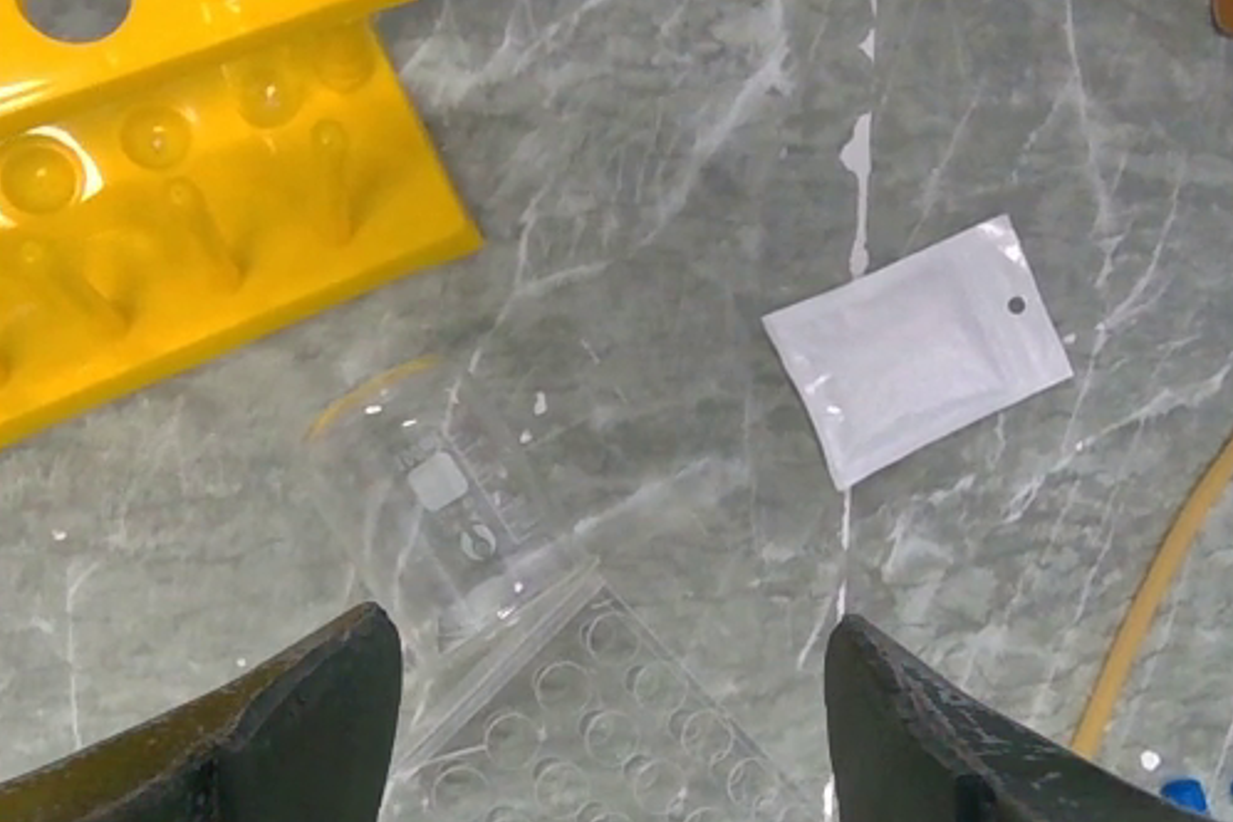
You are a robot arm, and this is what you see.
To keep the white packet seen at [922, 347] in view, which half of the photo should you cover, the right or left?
Left.
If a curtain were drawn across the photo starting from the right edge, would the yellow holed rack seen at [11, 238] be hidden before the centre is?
No.
